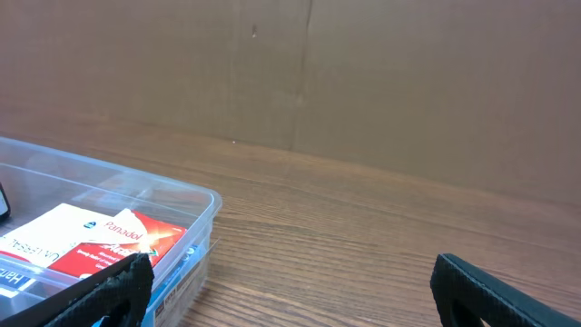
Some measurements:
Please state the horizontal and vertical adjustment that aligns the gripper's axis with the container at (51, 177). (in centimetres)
27.5 left / 8.5 down
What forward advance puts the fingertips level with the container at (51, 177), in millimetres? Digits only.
225
